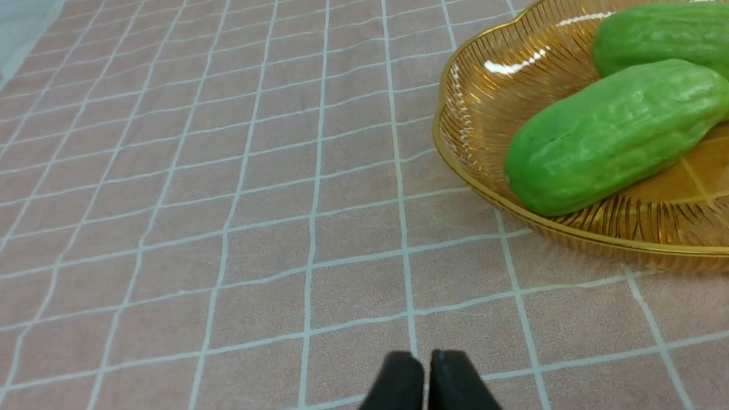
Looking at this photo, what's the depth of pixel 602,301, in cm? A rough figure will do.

27

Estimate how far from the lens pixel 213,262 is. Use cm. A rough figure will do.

35

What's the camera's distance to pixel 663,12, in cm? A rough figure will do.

34

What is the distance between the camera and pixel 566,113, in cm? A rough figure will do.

29

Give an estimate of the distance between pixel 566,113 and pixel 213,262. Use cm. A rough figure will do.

19

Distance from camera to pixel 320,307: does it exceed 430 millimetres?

nope

